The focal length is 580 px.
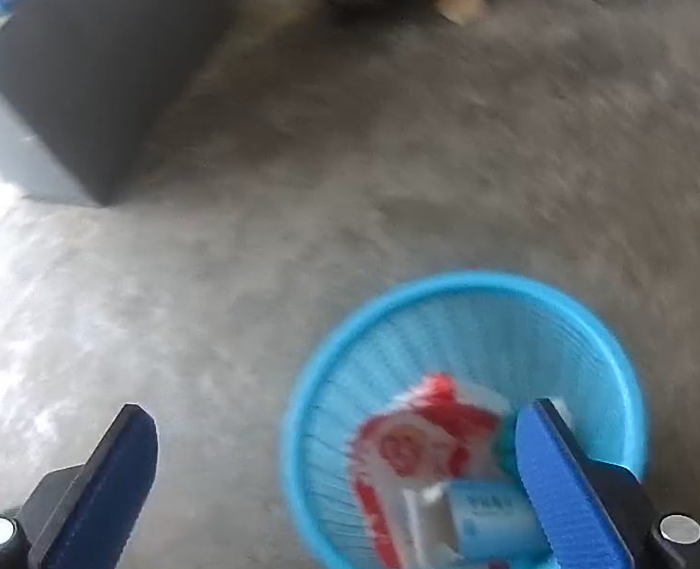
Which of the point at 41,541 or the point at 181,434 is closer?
the point at 41,541

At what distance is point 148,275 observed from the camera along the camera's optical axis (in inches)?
35.02

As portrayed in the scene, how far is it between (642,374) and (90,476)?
59.5cm

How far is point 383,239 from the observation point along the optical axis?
2.536 feet

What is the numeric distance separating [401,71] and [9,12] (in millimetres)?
686

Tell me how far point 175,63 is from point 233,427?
801mm

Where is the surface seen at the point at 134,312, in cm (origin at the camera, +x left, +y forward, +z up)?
(33.1, 85.4, -4.5)

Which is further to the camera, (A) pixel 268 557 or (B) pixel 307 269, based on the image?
(B) pixel 307 269

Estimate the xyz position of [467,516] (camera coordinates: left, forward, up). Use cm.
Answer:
(-9.6, 44.3, -19.0)

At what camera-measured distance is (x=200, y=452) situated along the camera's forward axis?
68.9 cm

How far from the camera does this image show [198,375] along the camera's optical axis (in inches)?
29.67

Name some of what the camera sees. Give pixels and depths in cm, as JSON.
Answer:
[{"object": "pale blue carton", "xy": [490, 516], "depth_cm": 45.9}]

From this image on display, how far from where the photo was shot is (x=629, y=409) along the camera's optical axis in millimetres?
345

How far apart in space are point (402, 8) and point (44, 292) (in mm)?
878

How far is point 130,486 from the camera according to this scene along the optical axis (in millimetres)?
96

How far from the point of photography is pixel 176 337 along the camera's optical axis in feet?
2.62

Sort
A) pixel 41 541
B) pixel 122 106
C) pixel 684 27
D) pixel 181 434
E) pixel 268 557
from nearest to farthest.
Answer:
pixel 41 541, pixel 268 557, pixel 181 434, pixel 684 27, pixel 122 106

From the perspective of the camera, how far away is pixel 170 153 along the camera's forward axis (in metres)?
1.05
